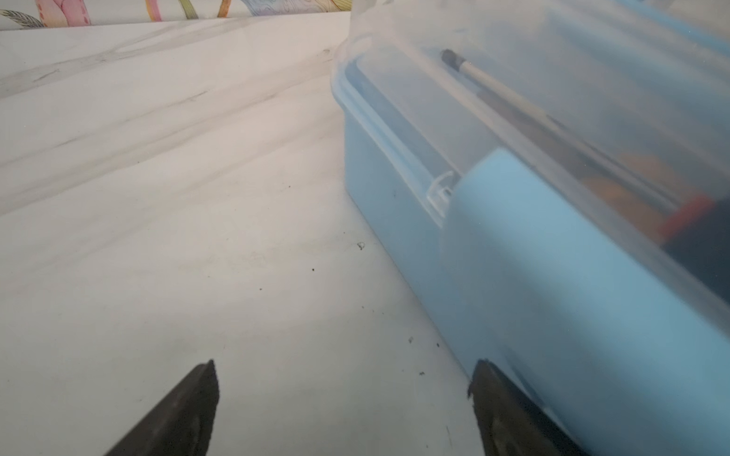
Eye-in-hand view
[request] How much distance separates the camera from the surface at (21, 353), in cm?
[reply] 13.5 centimetres
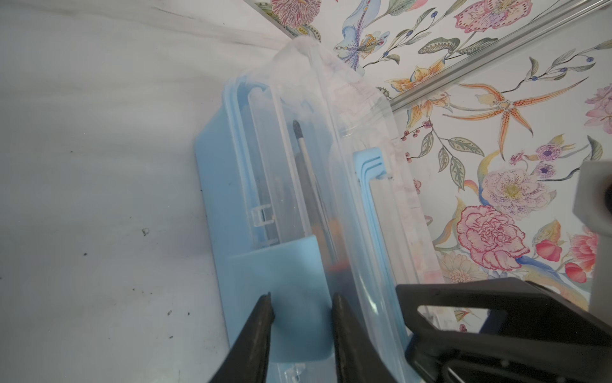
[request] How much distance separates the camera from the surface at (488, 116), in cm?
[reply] 56.4 centimetres
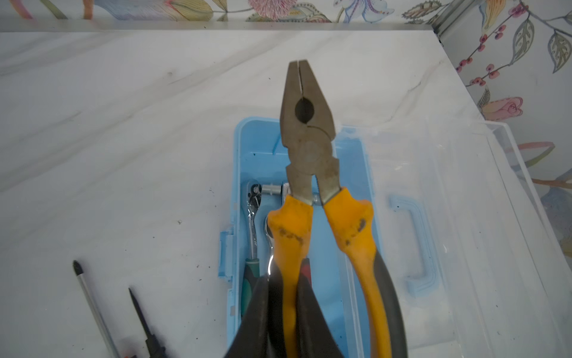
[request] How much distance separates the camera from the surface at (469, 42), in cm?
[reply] 49.5 centimetres
